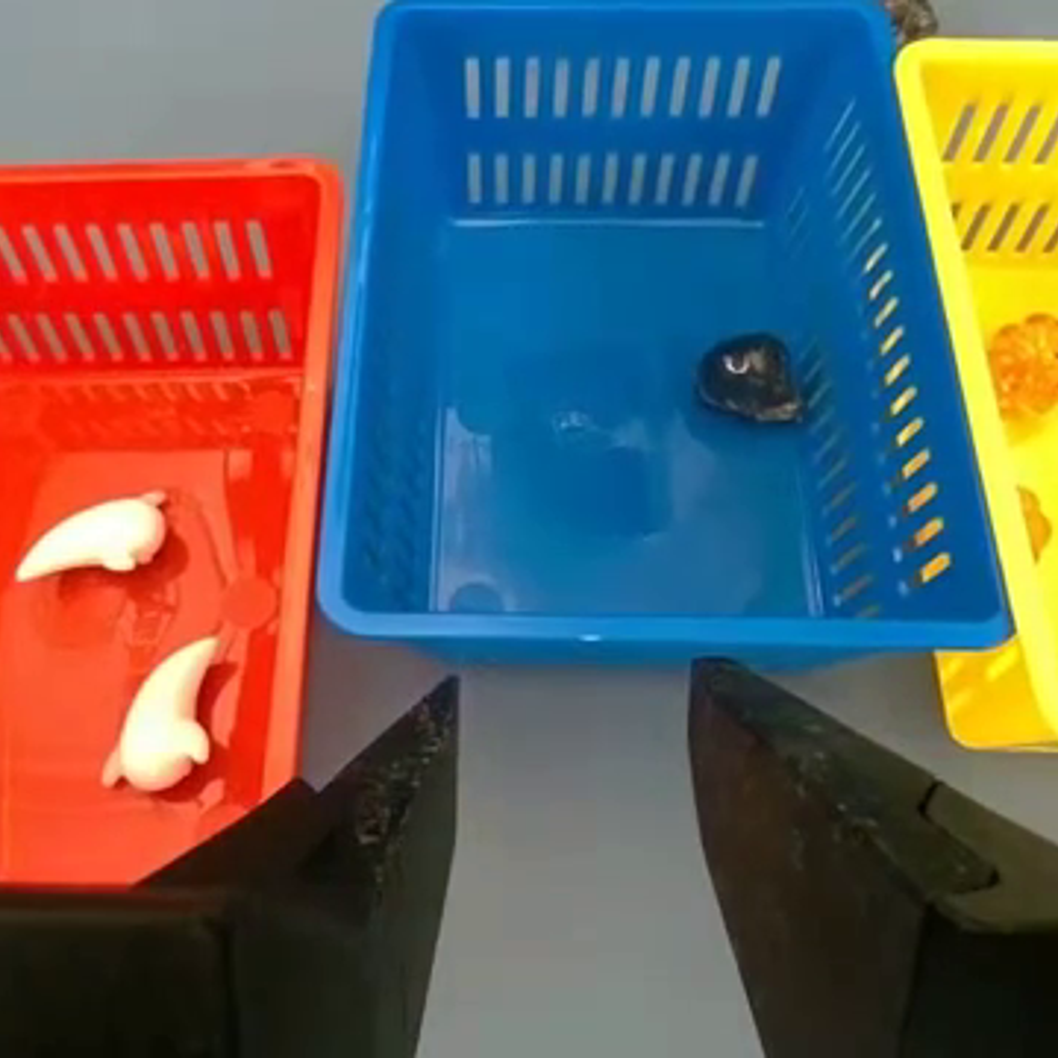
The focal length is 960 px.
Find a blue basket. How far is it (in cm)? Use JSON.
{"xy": [636, 195], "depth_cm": 25.0}
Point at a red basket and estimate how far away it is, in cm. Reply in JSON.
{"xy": [33, 351], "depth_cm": 23.2}
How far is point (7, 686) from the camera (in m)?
0.205
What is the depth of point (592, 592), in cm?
21.1
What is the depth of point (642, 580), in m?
0.212
